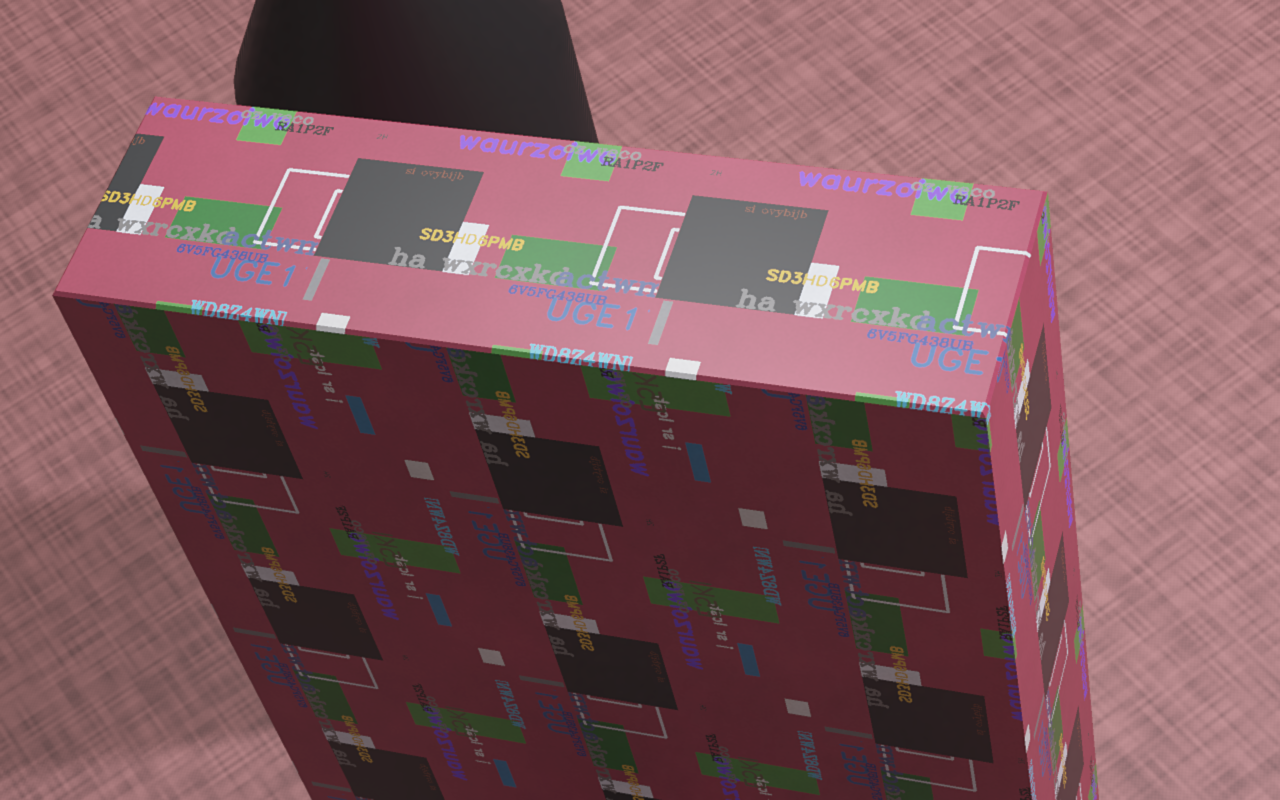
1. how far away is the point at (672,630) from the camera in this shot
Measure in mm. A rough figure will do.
639
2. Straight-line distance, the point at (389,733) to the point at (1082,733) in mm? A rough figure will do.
174
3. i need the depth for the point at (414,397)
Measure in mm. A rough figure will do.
592
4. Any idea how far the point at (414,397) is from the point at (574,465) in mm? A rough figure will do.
36
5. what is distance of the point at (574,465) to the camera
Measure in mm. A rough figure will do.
595
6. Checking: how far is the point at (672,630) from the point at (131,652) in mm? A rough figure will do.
337
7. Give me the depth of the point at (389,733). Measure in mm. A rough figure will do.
721
